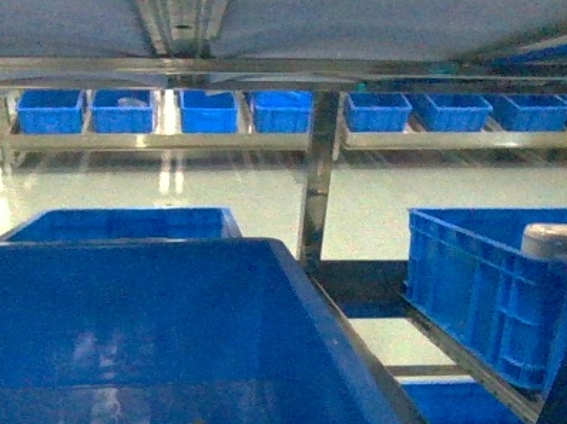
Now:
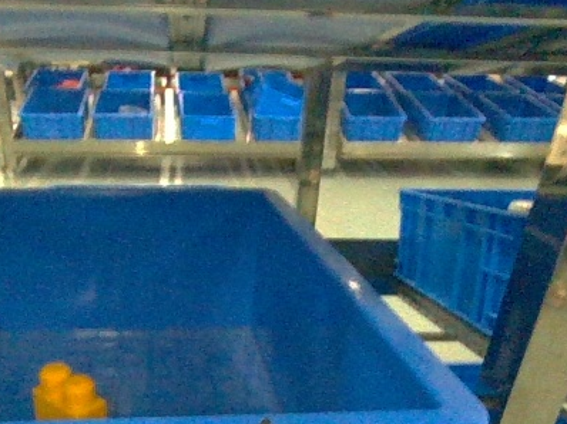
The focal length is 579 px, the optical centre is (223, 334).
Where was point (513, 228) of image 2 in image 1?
[534, 272]
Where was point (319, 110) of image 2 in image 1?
[326, 131]
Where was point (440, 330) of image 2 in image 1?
[451, 362]
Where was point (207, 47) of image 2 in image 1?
[208, 82]
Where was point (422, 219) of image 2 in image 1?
[433, 245]
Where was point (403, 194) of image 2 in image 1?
[413, 214]
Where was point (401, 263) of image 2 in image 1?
[410, 286]
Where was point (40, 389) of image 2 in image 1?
out of view
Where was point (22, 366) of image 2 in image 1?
out of view
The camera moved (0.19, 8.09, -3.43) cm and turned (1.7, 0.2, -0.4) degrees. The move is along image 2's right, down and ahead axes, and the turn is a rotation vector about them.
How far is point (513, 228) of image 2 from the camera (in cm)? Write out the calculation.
Same point in image 1: (534, 272)
Lens distortion: small
With the camera's turn undone = (534, 272) rotated by (-1.7, -0.2, 0.4) degrees = (531, 292)
Shift in y = 292 - 228 = 64 px
Pixels from centre = 292 - 334 = -42 px
Depth = (focal length * move down - pixels from centre * move ahead) / shift = (579 * 8.09 - (-42) * (-3.43)) / 64 = (4684.11 - 144.06) / 64 = 4540.05 / 64 = 70.9 cm
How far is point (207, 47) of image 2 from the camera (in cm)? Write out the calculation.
Same point in image 1: (208, 82)
Lens distortion: small
With the camera's turn undone = (208, 82) rotated by (-1.7, -0.2, 0.4) degrees = (208, 102)
Shift in y = 102 - 47 = 55 px
Pixels from centre = 102 - 334 = -232 px
Depth = (focal length * move down - pixels from centre * move ahead) / shift = (579 * 8.09 - (-232) * (-3.43)) / 55 = (4684.11 - 795.76) / 55 = 3888.35 / 55 = 70.7 cm
